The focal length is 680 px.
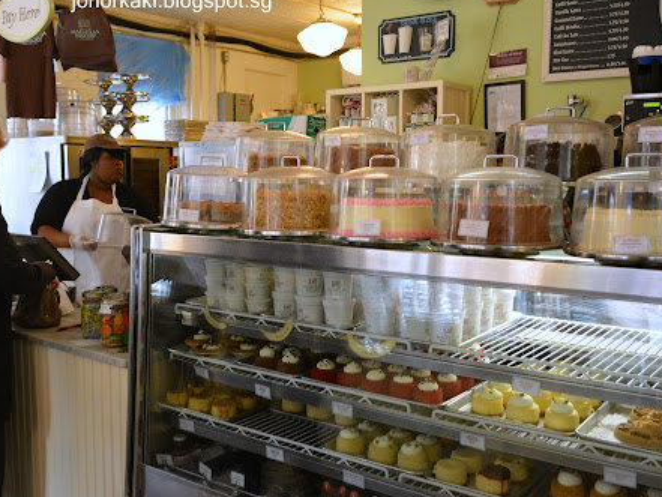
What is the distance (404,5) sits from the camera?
18.2 ft

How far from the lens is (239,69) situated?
31.4 ft

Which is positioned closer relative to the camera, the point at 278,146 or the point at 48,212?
the point at 278,146

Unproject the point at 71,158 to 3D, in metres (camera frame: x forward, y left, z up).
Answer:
(6.04, 2.31, 0.80)

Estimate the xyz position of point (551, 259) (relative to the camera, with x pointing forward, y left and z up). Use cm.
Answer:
(166, -53, -3)

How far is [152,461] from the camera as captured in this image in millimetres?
2565

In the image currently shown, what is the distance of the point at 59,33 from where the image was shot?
18.6ft

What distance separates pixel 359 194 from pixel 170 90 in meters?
7.42

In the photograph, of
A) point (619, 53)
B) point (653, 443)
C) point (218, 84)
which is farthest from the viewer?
point (218, 84)

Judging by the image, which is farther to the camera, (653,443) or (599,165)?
(599,165)

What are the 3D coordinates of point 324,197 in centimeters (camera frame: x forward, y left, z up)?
(222, 2, 17)

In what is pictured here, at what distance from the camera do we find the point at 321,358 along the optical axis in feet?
7.74

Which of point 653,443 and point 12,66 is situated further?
point 12,66

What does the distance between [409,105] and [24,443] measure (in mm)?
3585

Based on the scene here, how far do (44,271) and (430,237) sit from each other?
1860 millimetres

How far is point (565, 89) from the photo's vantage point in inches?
189

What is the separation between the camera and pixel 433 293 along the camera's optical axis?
6.55 ft

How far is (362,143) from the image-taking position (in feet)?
8.31

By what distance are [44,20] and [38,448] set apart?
8.79 feet

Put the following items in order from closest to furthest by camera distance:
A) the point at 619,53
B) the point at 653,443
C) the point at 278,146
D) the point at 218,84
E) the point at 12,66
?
the point at 653,443 → the point at 278,146 → the point at 619,53 → the point at 12,66 → the point at 218,84

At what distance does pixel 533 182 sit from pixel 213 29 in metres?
8.11

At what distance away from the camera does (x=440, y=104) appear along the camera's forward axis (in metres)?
4.95

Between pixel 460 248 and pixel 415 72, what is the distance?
384cm
